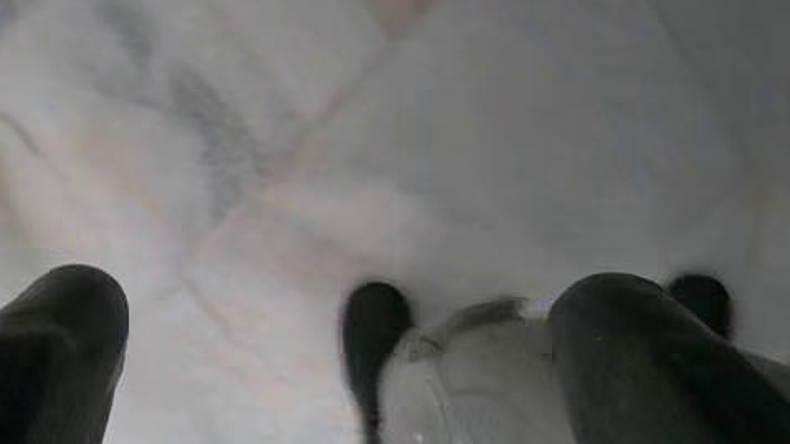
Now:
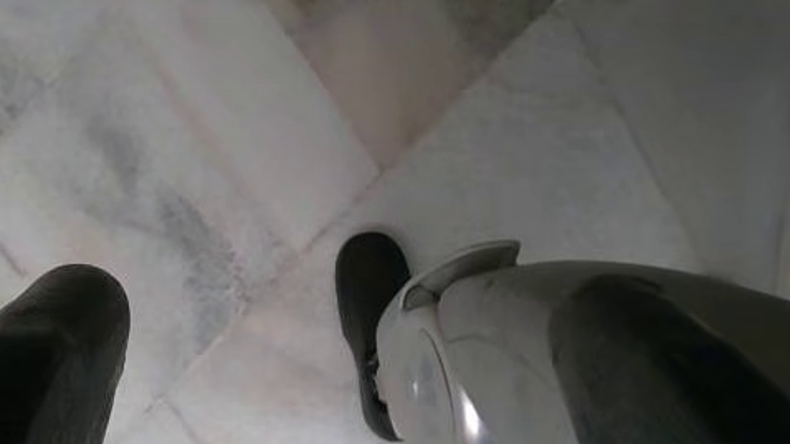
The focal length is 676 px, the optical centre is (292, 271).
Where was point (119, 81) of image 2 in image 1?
out of view
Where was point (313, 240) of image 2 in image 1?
[325, 111]
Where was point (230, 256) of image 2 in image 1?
[243, 130]
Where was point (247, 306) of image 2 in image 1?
[261, 179]
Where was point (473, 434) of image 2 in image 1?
moved
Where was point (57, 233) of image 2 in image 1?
[72, 112]
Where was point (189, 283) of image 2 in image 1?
[203, 157]
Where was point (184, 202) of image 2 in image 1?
[196, 77]
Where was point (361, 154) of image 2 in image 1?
[371, 23]
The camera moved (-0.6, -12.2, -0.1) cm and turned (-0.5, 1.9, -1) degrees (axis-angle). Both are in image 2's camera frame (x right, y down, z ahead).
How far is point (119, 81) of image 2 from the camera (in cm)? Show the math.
Match in image 1: out of view, so can't triangulate
Depth by eye: about 61.2 cm
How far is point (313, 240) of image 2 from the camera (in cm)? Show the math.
Match in image 1: (325, 111)
Lens distortion: small
Corrected for the turn = (325, 111) rotated by (0.5, -1.9, 1) degrees = (305, 105)
Disparity in y = 105 - 240 = -135 px
Pixels from centre = 105 - 271 = -166 px
Depth = (focal length * move down - pixels from centre * move ahead) / disparity = (676 * (-12.2) - (-166) * (-0.1)) / (-135) = (-8247.2 - 16.6) / (-135) = -8263.8 / (-135) = 61.2 cm
